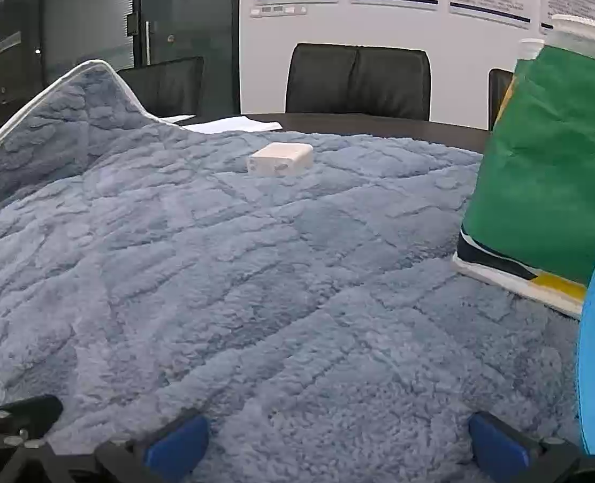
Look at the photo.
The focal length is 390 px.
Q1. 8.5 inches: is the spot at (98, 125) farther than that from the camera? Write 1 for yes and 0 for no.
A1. 1

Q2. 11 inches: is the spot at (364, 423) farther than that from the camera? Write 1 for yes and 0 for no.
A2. 0

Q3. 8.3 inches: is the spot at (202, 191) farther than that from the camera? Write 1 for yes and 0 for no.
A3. 1

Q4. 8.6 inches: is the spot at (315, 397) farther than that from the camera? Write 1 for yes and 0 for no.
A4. 0

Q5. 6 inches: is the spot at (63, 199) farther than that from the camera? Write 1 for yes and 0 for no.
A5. 1

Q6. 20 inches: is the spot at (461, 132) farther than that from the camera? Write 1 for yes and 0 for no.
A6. 1

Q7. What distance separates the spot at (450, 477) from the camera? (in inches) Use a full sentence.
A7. The distance between the camera and the spot at (450, 477) comes out to 3.8 inches.

